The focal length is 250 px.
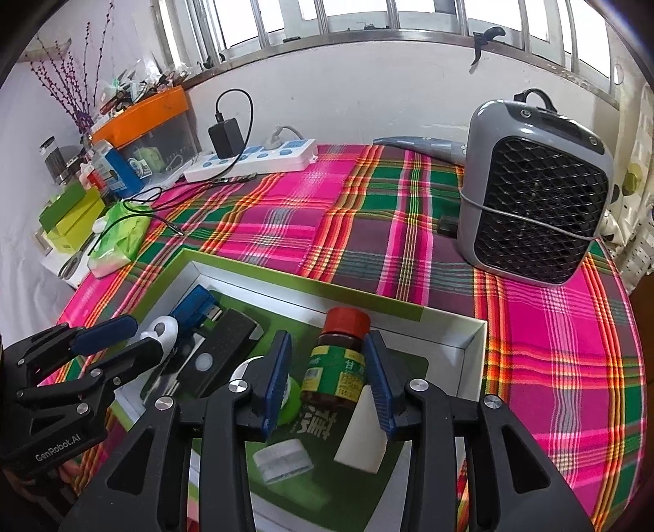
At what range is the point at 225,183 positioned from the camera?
37.4cm

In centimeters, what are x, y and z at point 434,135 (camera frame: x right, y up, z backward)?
(22.8, 29.0, -43.2)

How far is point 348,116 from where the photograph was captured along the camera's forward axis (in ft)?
1.500

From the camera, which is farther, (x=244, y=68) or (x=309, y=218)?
(x=244, y=68)

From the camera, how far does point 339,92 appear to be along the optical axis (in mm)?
422

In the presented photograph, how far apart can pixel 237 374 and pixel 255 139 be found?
592 millimetres

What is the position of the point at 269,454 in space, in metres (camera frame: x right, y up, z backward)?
(-0.027, -0.085, -0.095)

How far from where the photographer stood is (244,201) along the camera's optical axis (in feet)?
1.003

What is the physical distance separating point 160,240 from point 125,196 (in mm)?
392

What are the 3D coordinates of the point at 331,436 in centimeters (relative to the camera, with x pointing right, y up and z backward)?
(0.3, -9.1, -12.0)

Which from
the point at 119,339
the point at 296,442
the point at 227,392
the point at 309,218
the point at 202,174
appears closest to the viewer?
the point at 227,392

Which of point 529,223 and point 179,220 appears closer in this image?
point 529,223

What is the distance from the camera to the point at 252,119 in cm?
49.8

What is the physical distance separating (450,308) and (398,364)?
0.315 feet

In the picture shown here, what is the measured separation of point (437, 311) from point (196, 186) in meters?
0.436

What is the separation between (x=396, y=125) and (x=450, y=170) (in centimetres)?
22.3

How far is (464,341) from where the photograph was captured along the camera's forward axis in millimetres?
133

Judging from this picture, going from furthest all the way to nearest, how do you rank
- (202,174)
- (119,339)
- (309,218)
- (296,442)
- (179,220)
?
(202,174) > (179,220) > (309,218) > (119,339) > (296,442)

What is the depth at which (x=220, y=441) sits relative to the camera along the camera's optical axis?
0.052 metres

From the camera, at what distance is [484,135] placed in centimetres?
11.1

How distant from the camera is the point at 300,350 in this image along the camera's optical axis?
0.525 ft

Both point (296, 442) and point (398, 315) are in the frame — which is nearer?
point (296, 442)

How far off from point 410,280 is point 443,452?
0.493 ft
